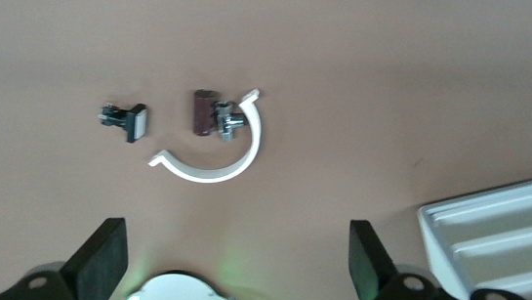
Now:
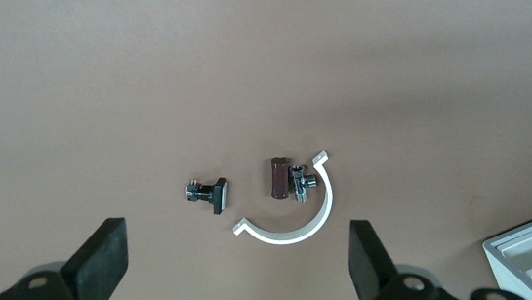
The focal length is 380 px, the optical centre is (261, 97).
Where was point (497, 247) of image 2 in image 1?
[433, 214]
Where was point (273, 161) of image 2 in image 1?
[196, 94]
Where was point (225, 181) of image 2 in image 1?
[144, 108]
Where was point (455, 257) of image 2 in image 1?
[388, 218]
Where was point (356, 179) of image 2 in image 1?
[291, 124]
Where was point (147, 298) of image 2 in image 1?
[62, 216]
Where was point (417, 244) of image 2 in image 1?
[349, 200]
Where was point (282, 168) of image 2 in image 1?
[204, 102]
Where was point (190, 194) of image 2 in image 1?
[104, 118]
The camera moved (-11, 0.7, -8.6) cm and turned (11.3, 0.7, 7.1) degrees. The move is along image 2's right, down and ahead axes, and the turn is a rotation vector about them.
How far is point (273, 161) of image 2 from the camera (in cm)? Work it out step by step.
Same point in image 1: (196, 94)
Lens distortion: small
Without the rotation = (196, 94) rotated by (-11.3, -0.7, -7.1) degrees = (195, 178)
Shift in x = 195 - 273 = -78 px
Pixels from centre = 195 - 261 = -66 px
Depth = (focal length × move right - pixels from centre × move ahead) / shift = (380 × (-11) - (-66) × (-8.6)) / (-78) = (-4180 - 567.6) / (-78) = -4747.6 / (-78) = 60.9 cm
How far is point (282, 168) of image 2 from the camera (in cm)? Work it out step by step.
Same point in image 1: (204, 102)
Lens distortion: small
Without the rotation = (204, 102) rotated by (-11.3, -0.7, -7.1) degrees = (204, 186)
Shift in x = 204 - 282 = -78 px
Pixels from centre = 204 - 261 = -57 px
Depth = (focal length × move right - pixels from centre × move ahead) / shift = (380 × (-11) - (-57) × (-8.6)) / (-78) = (-4180 - 490.2) / (-78) = -4670.2 / (-78) = 59.9 cm
